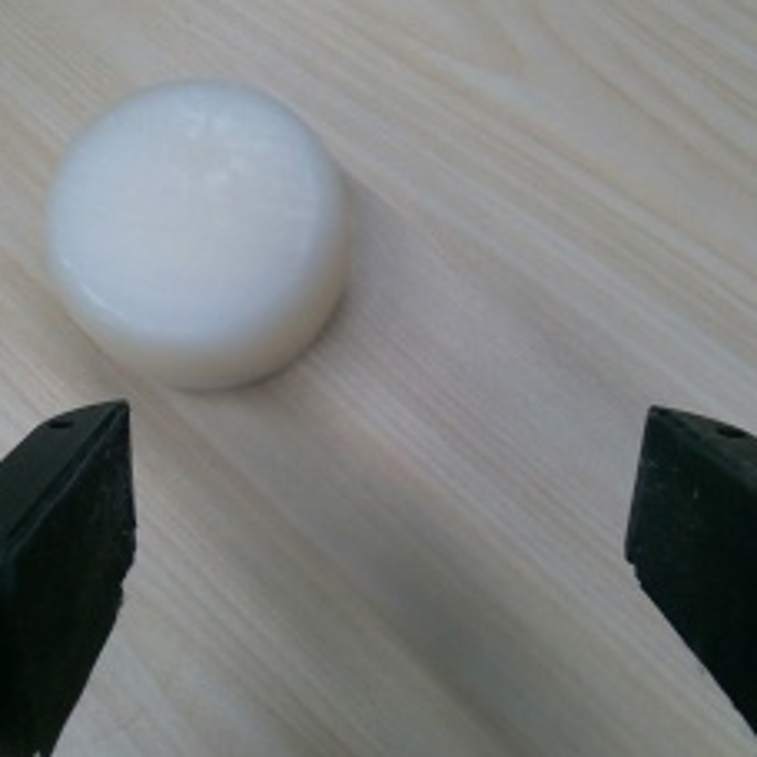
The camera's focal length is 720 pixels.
Query: How much jaw opening does the white ball require, in inches?
Result: 2.4
Query: Depth estimate for the white ball, please. [inches]
Result: 5.9
